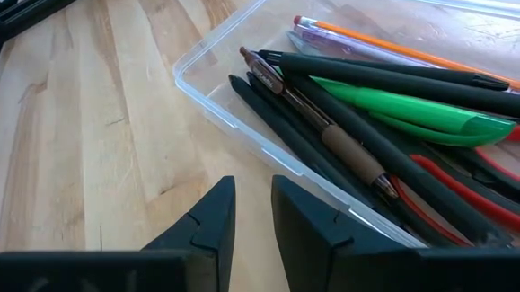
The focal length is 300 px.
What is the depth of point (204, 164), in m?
0.183
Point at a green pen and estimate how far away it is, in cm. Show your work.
Position in the image: (412, 111)
Opposite edges: (405, 131), (414, 97)
Apparent size = sqrt((414 - 405)**2 + (131 - 97)**2) = 35 px
Actual size ~ 1.6 cm
Depth = focal length * actual size / apparent size = 300 * 1.6 / 35 = 13.7 cm
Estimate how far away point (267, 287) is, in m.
0.132
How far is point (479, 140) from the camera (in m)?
0.116
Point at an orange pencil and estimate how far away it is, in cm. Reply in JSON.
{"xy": [376, 42], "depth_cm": 18.1}
